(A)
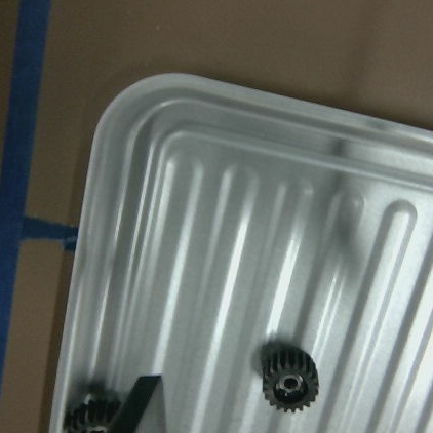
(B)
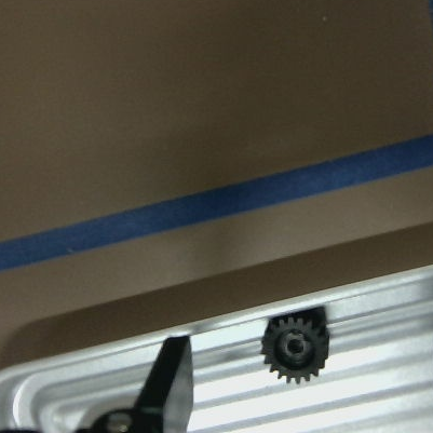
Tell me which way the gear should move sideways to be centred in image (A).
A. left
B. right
A
